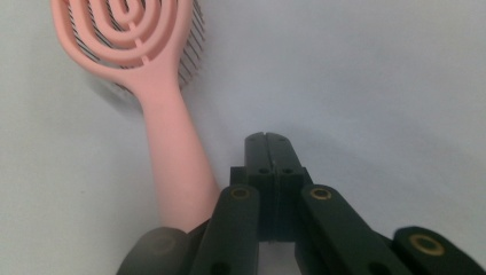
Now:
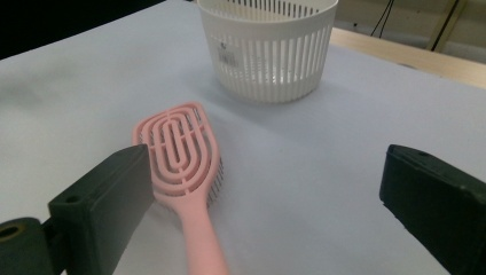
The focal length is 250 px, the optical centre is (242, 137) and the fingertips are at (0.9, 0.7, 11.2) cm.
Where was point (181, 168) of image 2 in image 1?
[132, 22]
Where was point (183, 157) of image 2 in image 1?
[134, 4]
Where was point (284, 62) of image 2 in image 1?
out of view
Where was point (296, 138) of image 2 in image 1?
out of view
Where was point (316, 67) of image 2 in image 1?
out of view
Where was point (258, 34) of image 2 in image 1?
out of view
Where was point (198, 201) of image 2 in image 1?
[164, 74]
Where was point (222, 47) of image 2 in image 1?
out of view
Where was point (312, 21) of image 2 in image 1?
out of view
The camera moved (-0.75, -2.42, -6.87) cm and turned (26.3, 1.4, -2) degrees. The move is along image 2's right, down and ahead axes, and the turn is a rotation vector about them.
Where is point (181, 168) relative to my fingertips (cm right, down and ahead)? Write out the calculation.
In image 1: (132, 22)
Lens distortion: small
With the camera's turn undone = (132, 22) rotated by (-26.3, -1.4, 2) degrees = (137, 140)
Parallax in x = 137 - 181 = -44 px
Pixels from centre = 137 - 242 = -105 px
Depth = (focal length × move right - pixels from centre × move ahead) / parallax = (250 × (-0.75) - (-105) × (-6.87)) / (-44) = (-187.5 - 721.35) / (-44) = -908.85 / (-44) = 20.7 cm
Right of the camera = (x - centre x) × depth / focal length = (181 - 242) × 20.7 / 250 = -5.1 cm
Down from the camera = (y - centre y) × depth / focal length = (168 - 137) × 20.7 / 250 = 2.6 cm
Offset = (right, down, depth) - fingertips = (-5.1, 2.6, 20.7) - (0.9, 0.7, 11.2) = (-6.0, 1.9, 9.5) cm
Would closing now pinch that exact spot? no
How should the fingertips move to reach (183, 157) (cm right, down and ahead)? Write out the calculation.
In image 1: (134, 4)
Lens distortion: small
With the camera's turn undone = (134, 4) rotated by (-26.3, -1.4, 2) degrees = (142, 126)
Parallax in x = 142 - 183 = -41 px
Pixels from centre = 142 - 242 = -100 px
Depth = (focal length × move right - pixels from centre × move ahead) / parallax = (250 × (-0.75) - (-100) × (-6.87)) / (-41) = (-187.5 - 687) / (-41) = -874.5 / (-41) = 21.3 cm
Right of the camera = (x - centre x) × depth / focal length = (183 - 242) × 21.3 / 250 = -5.0 cm
Down from the camera = (y - centre y) × depth / focal length = (157 - 137) × 21.3 / 250 = 1.7 cm
Offset = (right, down, depth) - fingertips = (-5.0, 1.7, 21.3) - (0.9, 0.7, 11.2) = (-5.9, 1.0, 10.1) cm
Would closing now pinch that exact spot? no
